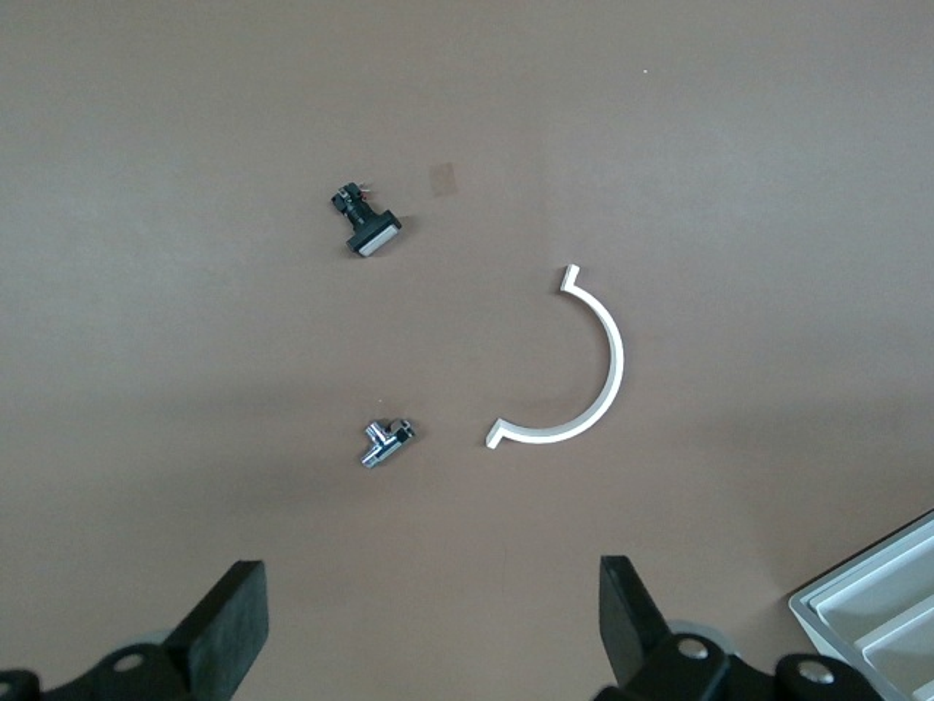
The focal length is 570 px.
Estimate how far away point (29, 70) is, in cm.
52.2
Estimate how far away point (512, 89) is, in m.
0.53
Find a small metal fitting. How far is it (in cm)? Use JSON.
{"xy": [390, 438], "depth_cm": 55.4}
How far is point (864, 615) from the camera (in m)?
0.56
